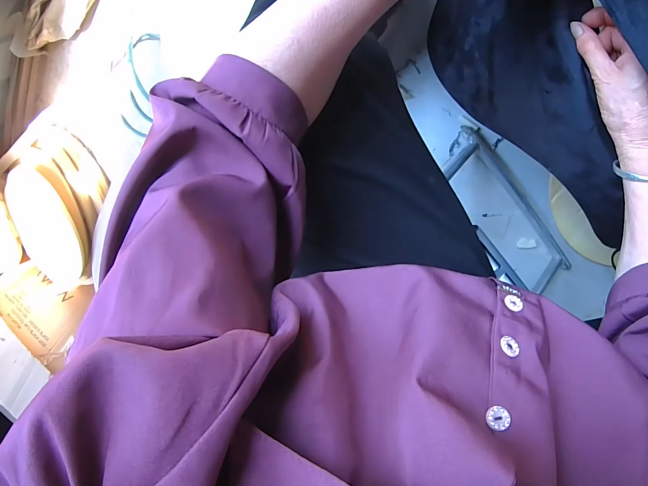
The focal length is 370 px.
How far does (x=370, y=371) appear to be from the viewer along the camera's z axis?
0.18m

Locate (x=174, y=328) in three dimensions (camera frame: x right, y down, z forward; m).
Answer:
(-0.062, 0.033, 0.140)

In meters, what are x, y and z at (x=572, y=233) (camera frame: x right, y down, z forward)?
(0.488, -0.030, 0.619)

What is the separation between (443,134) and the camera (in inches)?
24.51

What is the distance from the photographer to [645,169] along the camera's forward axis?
21.2 centimetres

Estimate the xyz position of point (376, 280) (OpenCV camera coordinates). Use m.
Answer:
(0.031, 0.022, 0.218)

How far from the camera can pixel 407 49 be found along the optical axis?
1.860ft

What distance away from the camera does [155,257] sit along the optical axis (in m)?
0.17

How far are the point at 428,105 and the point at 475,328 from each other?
539 millimetres

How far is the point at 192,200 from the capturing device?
189 mm

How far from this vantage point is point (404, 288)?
20.5cm

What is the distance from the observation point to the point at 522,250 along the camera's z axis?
0.68 m

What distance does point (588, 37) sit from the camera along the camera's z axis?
0.23 meters
